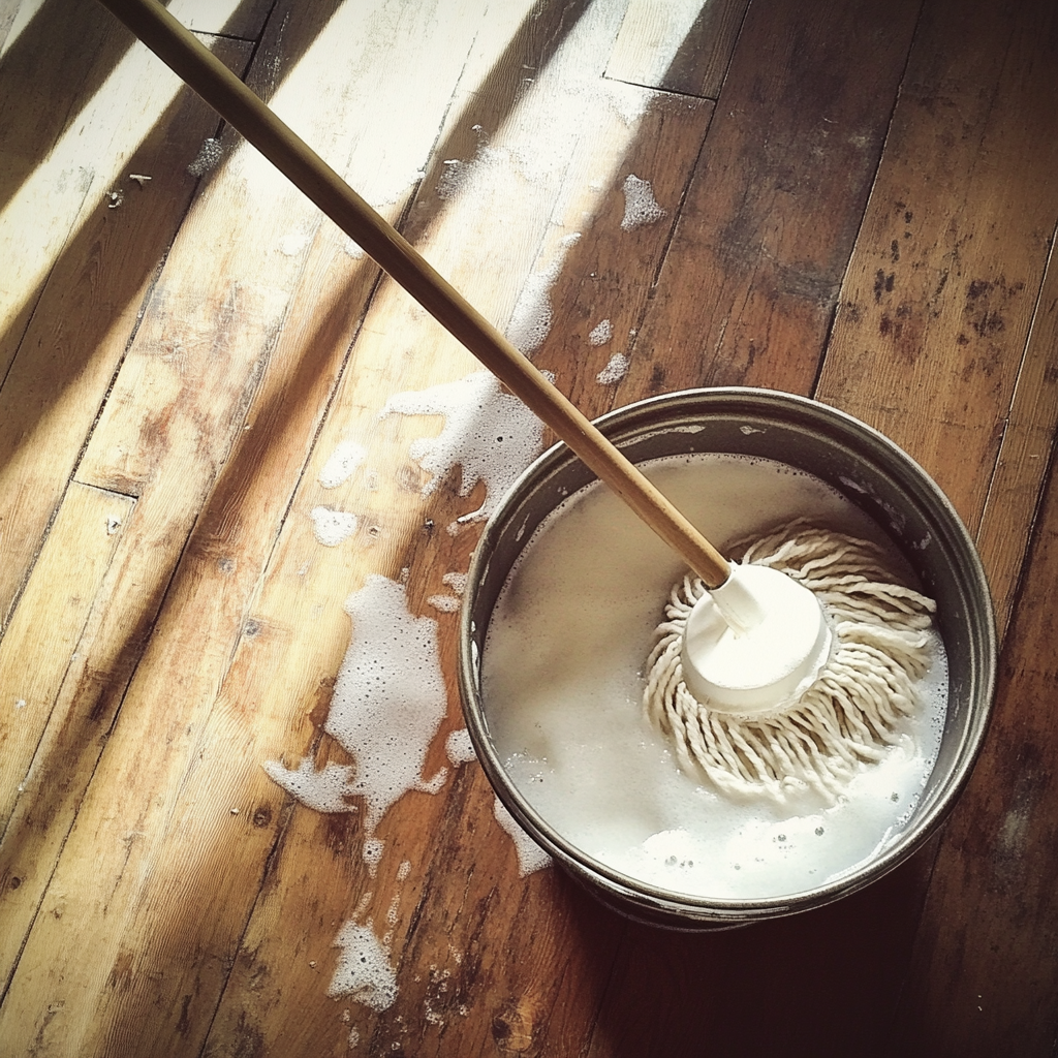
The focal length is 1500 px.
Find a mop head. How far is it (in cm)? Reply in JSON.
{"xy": [832, 701], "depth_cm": 89.0}
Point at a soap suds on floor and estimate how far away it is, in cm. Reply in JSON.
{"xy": [380, 708], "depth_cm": 104.0}
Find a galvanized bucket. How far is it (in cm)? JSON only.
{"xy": [836, 468], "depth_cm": 91.8}
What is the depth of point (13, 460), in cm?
111.4
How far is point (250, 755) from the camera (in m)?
1.041
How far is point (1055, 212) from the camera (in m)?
1.065
